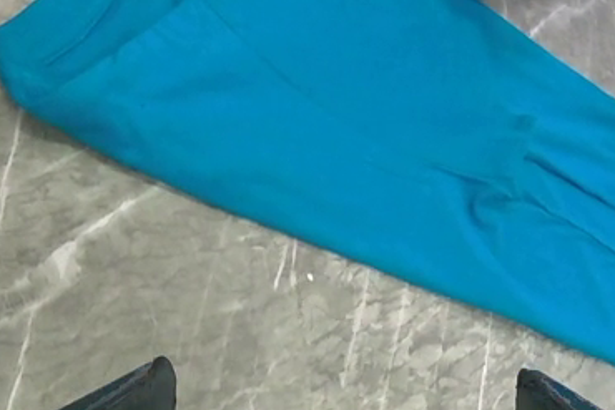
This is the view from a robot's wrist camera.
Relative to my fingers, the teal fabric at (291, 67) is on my left.
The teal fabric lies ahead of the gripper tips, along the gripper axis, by 0.23 m.
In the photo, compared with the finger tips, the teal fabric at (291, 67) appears higher.
